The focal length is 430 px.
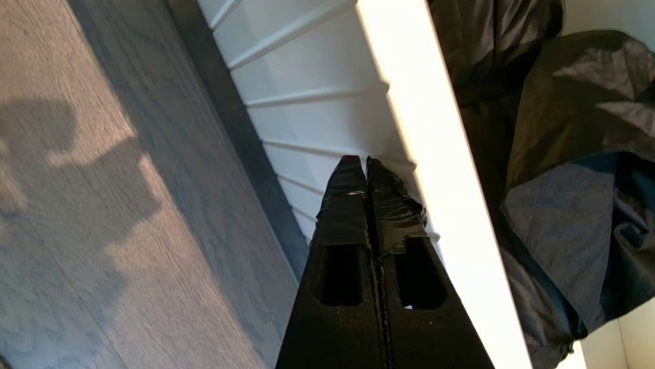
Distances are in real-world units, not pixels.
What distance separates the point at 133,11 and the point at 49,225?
236 millimetres

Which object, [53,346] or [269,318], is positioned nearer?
[53,346]

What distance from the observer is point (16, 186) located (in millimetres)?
417

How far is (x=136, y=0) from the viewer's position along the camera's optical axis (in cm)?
44.1

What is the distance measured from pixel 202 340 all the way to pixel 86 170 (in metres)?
0.238

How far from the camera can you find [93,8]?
1.400 feet

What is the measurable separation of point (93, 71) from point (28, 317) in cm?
26.3

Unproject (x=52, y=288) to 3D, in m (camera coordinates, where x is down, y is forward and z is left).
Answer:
(0.109, 0.441, 0.289)

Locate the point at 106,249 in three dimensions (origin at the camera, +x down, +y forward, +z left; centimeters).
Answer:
(7.1, 45.7, 23.9)

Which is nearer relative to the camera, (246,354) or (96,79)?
(96,79)

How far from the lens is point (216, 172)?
1.626 ft

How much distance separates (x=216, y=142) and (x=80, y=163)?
14.0 cm

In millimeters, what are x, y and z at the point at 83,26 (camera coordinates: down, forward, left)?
(-157, 425, 243)

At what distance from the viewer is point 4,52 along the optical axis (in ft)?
1.316

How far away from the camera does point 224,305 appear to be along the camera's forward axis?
518 millimetres

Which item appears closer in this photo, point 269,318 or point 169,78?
point 169,78

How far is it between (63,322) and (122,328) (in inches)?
2.35

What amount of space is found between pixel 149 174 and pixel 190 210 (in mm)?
60

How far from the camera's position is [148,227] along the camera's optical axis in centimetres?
47.2

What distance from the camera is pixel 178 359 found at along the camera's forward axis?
0.503 metres

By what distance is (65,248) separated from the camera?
0.441 metres
